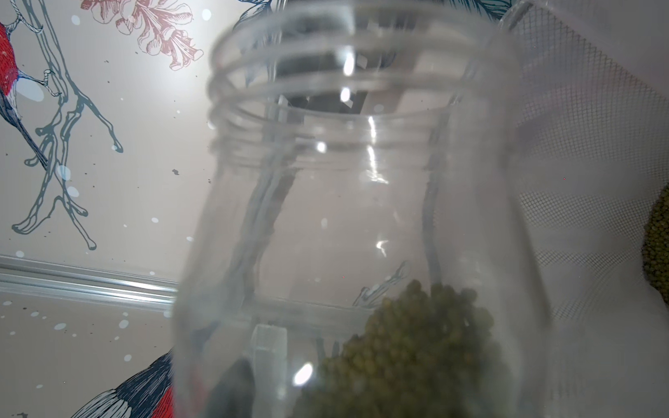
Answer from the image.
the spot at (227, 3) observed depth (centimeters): 36.6
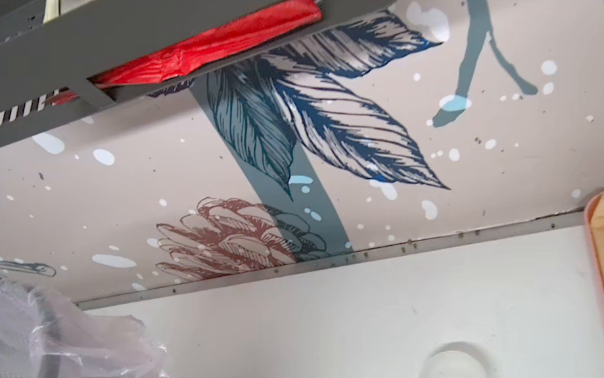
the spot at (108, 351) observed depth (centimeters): 26.1
